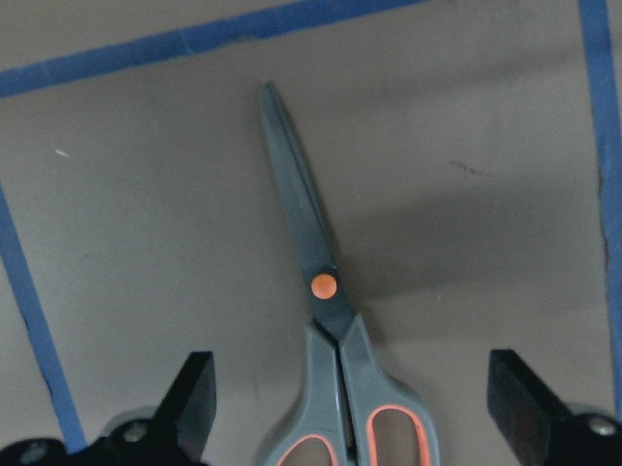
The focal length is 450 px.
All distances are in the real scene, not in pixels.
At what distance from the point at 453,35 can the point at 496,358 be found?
11.9cm

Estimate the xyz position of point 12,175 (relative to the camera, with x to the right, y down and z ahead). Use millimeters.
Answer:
(-125, -23, 184)

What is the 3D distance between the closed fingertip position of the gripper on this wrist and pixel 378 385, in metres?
0.028

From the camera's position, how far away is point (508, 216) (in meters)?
0.181

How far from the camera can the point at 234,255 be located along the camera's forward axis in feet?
0.613

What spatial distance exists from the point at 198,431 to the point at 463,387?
117mm

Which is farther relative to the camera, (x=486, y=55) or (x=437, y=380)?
(x=437, y=380)

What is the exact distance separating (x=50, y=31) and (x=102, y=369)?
0.141 m

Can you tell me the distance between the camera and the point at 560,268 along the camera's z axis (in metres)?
0.184

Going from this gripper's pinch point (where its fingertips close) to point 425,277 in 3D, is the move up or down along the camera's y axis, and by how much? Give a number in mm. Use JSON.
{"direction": "up", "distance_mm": 40}

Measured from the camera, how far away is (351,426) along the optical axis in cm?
19.3

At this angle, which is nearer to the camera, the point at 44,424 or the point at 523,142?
the point at 523,142

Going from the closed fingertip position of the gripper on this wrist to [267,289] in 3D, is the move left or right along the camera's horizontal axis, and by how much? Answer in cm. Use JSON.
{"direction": "left", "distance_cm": 3.2}

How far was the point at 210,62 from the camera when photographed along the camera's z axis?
0.175 m

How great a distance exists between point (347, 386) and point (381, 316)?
0.106 feet

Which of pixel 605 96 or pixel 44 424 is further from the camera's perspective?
pixel 44 424

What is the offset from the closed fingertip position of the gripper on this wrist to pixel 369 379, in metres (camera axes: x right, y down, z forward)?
(0.010, 0.002, 0.024)

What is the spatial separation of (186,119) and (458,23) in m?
0.111

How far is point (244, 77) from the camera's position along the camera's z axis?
17.5 centimetres

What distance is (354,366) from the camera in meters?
0.184

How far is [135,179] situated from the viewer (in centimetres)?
18.3

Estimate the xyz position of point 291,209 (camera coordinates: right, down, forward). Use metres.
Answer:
(-0.010, -0.009, 0.180)

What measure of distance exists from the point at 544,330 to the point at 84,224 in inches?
7.76

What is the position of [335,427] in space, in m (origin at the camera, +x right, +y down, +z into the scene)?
(0.009, 0.082, 0.187)

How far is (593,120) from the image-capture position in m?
0.174
